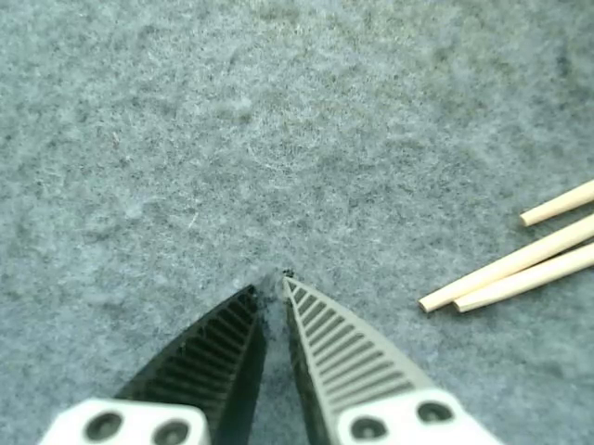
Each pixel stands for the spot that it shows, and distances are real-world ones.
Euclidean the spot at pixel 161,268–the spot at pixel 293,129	63 mm
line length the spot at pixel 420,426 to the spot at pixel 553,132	105 mm
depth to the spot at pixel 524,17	134 mm
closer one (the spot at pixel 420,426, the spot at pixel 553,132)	The spot at pixel 420,426
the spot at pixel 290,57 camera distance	139 mm
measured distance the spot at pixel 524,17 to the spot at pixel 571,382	114 mm
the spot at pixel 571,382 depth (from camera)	125 mm
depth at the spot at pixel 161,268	137 mm
